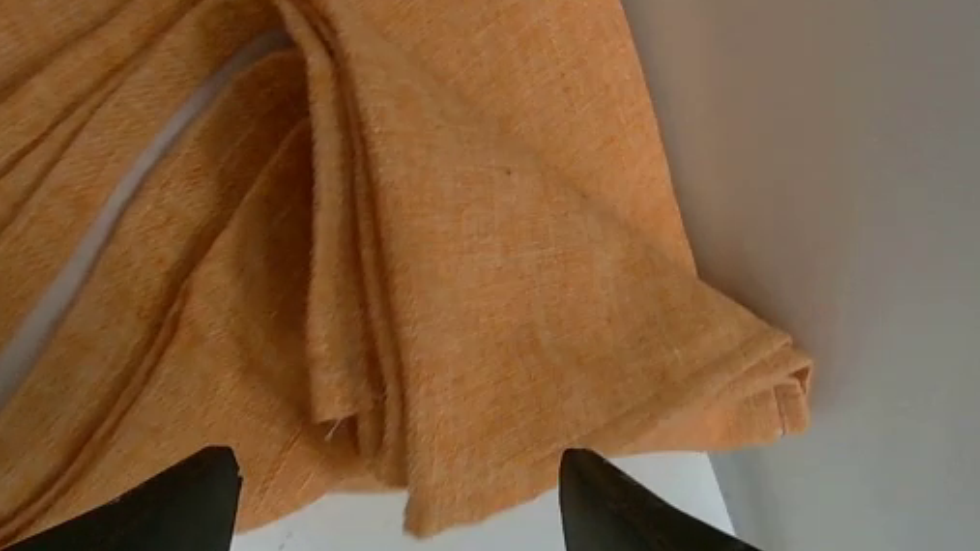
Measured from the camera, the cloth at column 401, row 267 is 19.1 cm away.
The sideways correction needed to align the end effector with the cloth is 0.3 cm to the left.
